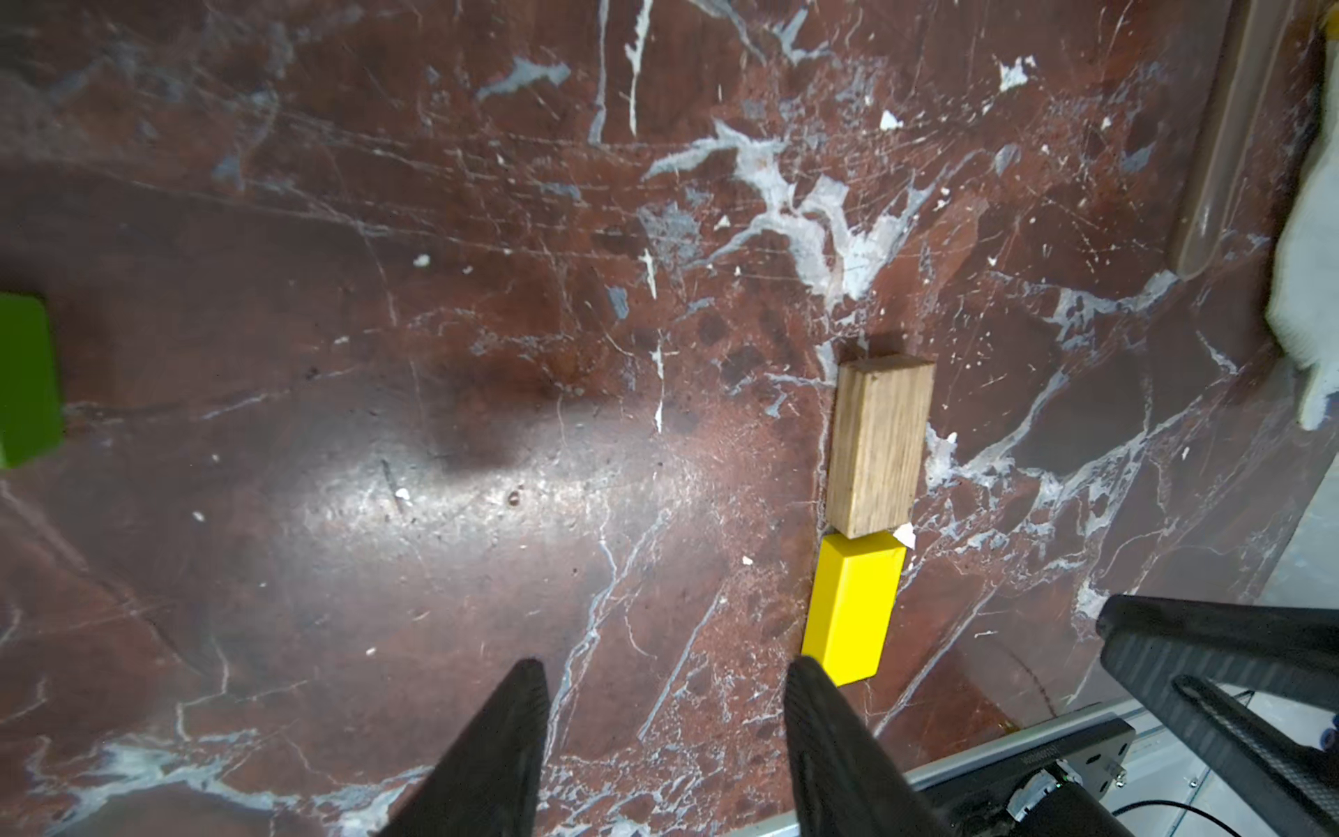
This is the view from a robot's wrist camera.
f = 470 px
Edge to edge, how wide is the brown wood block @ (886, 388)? 3.3cm
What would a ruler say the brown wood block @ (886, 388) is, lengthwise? 6.1cm
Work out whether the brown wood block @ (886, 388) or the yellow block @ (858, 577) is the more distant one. The yellow block
